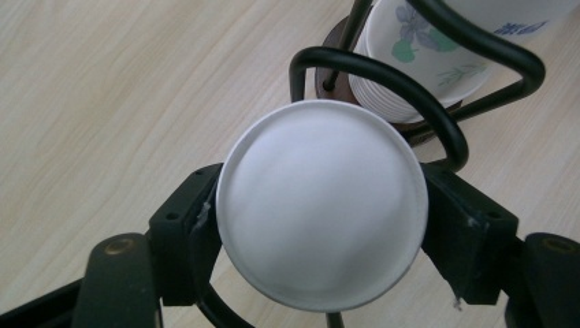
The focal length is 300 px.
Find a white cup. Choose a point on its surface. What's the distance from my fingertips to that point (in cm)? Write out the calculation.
Where the fingertips would meet: pixel (315, 183), depth ≈ 11.4 cm
White cup: pixel (320, 197), depth ≈ 7.4 cm
Forward = object depth − fingertip depth = 7.4 − 11.4 = -4.0 cm
Right of the fingertips ≈ -0.2 cm
Down from the fingertips ≈ 0.1 cm
Distance = √(forward² + right² + down²) = √((-4.0)² + (-0.2)² + 0.1²) = 4.0 cm
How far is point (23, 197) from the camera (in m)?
0.215
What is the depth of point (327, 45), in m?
0.219
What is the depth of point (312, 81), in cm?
22.0
